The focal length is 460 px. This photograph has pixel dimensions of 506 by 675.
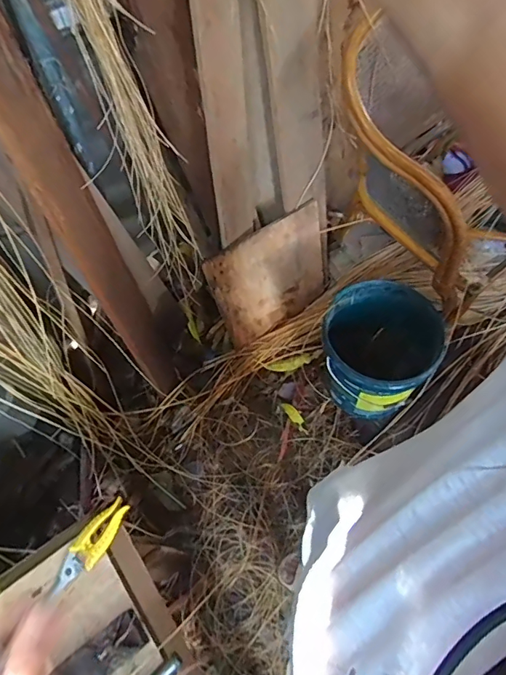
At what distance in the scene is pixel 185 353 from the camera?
164.2cm

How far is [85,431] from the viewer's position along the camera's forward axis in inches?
42.85

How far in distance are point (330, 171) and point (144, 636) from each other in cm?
139.2

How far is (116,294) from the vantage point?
1.156 meters

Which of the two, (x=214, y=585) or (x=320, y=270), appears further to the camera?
(x=320, y=270)

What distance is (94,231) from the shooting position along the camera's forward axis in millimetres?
1038

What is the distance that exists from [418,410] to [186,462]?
0.732 m

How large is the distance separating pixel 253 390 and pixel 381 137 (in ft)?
2.907

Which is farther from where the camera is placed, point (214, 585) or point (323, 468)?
point (323, 468)

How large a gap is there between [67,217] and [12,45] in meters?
0.290

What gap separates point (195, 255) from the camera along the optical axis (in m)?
1.274

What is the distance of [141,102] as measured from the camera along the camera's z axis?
90.4 cm

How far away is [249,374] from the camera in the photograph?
1.560m

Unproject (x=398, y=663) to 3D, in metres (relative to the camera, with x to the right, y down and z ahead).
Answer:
(0.093, 0.209, 0.292)

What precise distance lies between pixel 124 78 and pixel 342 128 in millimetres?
667

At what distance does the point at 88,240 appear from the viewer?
39.68 inches

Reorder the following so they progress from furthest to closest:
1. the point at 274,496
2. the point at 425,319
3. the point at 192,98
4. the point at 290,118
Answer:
the point at 274,496
the point at 425,319
the point at 290,118
the point at 192,98

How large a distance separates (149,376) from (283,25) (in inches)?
37.71

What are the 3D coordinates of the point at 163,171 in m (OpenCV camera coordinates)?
(-0.203, -0.378, 1.041)

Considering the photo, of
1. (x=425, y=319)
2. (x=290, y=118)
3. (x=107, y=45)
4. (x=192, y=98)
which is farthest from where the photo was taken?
(x=425, y=319)

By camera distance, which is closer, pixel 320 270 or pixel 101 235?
pixel 101 235

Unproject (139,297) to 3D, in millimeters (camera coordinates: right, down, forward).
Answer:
(-328, -115, 1327)

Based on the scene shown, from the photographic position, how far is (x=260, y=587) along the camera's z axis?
128.8 centimetres
